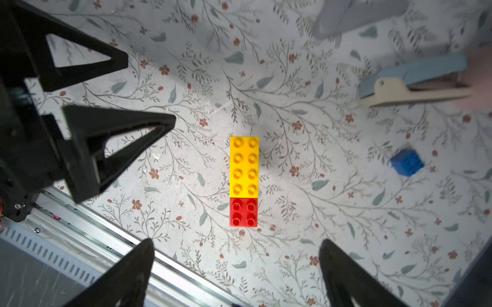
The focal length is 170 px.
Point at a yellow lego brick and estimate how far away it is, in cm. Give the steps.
Pixel: (245, 146)
Endpoints: (243, 197), (244, 137)
Size in the image = sqrt((244 - 243)^2 + (197 - 137)^2) = 60 px
Actual size ≈ 6.3 cm
Depth = focal length * actual size / size in the image = 170 * 6.3 / 60 = 17.9 cm
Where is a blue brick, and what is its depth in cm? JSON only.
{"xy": [407, 163], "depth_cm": 28.5}
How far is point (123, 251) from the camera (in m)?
0.32
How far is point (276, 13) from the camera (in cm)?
28.5
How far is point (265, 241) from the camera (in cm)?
32.0
